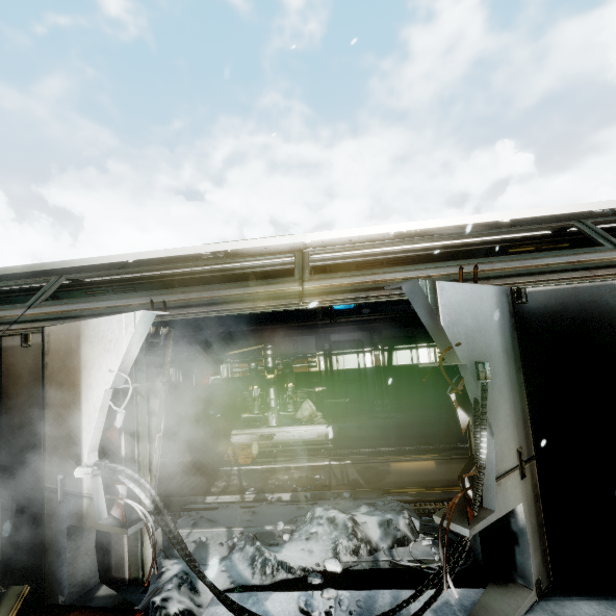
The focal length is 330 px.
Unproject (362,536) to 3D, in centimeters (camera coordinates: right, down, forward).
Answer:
(60, 254, 367)

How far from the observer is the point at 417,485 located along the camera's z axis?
244 inches

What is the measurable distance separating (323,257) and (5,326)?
4.20 meters

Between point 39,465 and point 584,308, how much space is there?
5.97 m

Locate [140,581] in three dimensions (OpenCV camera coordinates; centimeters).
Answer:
(-170, 278, 328)

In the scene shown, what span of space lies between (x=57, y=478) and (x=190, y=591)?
1.66 meters

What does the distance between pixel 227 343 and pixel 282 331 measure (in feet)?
7.93

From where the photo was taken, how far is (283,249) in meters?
6.21

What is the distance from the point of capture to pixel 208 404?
495 inches

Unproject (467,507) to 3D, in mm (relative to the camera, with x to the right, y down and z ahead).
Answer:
(1232, 1544, 2579)

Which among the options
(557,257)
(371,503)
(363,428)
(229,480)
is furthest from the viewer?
(363,428)

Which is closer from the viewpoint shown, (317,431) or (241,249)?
(241,249)

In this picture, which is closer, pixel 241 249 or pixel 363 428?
pixel 241 249

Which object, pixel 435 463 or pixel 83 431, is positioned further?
pixel 435 463

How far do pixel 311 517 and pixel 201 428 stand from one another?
7.27m

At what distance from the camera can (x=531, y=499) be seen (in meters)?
2.98

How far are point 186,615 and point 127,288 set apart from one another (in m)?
7.69

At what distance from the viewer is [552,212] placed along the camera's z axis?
21.1 feet

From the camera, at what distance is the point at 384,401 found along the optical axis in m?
11.0

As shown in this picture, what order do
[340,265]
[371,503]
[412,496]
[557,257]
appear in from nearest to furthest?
[557,257] < [371,503] < [412,496] < [340,265]

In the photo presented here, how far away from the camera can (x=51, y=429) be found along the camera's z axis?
3.21 m

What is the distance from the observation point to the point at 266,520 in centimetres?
515

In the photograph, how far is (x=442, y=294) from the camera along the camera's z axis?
2.60 metres
